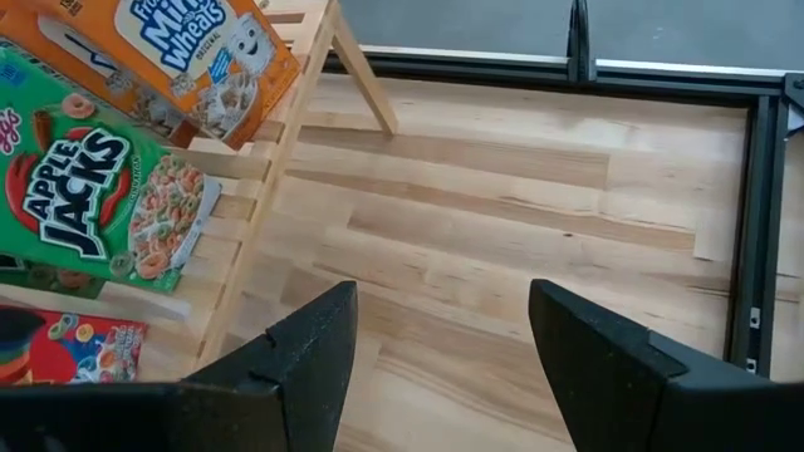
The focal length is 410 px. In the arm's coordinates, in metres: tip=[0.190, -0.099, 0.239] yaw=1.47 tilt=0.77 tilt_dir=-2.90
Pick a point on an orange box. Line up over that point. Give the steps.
Orange box: at (202, 48)
Going straight down, the gripper lands at: (518, 352)
Gap right in the picture ≈ -0.132 m
Gap up in the picture ≈ 0.141 m
Picture right, in the arm's axes = (cos(yaw), sin(yaw)) = (cos(1.47), sin(1.47)) = (0.101, 0.995)
Picture up, in the arm's axes = (-sin(yaw), cos(yaw)) = (-0.995, 0.101)
Move = gap right × picture right + gap up × picture up = -0.132 × (0.101, 0.995) + 0.141 × (-0.995, 0.101) = (-0.154, -0.117) m
New position = tip + move = (0.190, -0.099) + (-0.154, -0.117) = (0.036, -0.216) m
Distance to move = √((-0.154)² + (-0.117)²) = 0.193 m
Lined up to begin with (within 0.02 m)? 0.193 ≥ 0.02, so no
